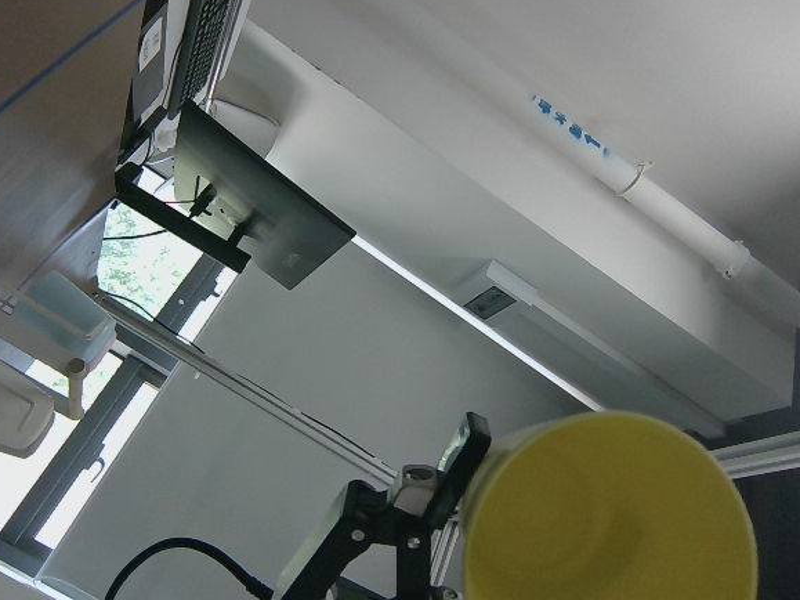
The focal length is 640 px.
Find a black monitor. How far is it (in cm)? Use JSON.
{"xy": [252, 205], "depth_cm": 107.5}
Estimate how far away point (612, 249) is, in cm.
250.7
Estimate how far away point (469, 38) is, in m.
2.614
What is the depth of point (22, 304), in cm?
61.9
